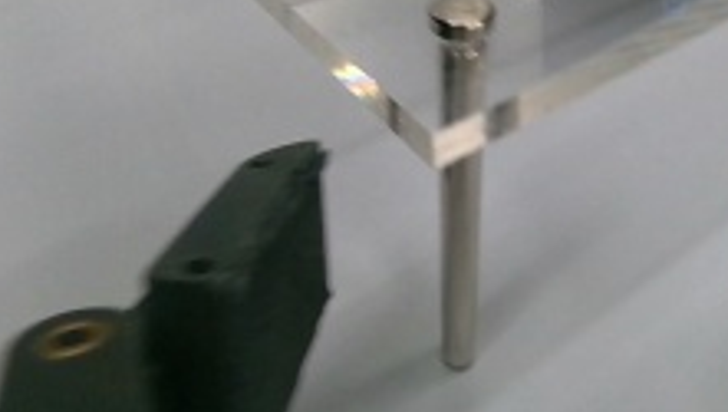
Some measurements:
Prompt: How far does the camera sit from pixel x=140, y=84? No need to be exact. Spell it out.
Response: one hundred sixty-two millimetres

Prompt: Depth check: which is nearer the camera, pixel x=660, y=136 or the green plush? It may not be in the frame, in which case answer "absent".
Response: absent

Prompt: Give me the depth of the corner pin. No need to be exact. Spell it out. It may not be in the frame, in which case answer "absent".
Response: one hundred two millimetres

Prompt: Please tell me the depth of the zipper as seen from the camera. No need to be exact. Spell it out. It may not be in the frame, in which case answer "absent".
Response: absent

